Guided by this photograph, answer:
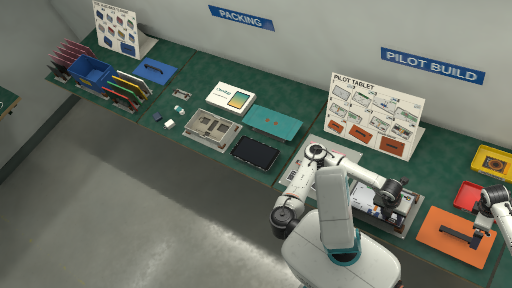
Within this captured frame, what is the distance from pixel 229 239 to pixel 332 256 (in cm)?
162.1

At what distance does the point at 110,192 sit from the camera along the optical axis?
10.761 feet

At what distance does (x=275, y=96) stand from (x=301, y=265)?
1.187m

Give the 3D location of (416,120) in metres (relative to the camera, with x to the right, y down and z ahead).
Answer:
(0.666, -0.098, 1.782)

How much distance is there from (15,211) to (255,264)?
2068 mm

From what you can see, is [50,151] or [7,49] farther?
[50,151]

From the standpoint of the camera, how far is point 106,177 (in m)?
3.373

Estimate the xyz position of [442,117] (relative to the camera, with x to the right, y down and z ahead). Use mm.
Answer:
(819, -116, 1886)

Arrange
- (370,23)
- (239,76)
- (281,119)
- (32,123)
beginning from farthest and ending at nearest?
(32,123) → (239,76) → (281,119) → (370,23)

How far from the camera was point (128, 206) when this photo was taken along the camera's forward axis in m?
3.164

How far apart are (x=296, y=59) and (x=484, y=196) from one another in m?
1.159

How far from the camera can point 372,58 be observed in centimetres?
183.4

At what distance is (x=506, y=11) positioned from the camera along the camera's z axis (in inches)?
51.99

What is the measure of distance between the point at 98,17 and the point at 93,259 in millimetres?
1649

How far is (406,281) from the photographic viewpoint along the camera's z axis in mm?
2390

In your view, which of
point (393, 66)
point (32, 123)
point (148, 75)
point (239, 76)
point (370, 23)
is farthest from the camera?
point (32, 123)

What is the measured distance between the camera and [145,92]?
253.7 cm

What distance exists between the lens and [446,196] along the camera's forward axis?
1.758m

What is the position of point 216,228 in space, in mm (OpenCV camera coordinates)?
(-265, 566, 2877)

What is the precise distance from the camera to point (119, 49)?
282.9cm

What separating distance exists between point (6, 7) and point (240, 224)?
2367mm

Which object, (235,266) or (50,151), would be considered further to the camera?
(50,151)

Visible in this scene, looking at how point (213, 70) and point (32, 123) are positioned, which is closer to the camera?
point (213, 70)
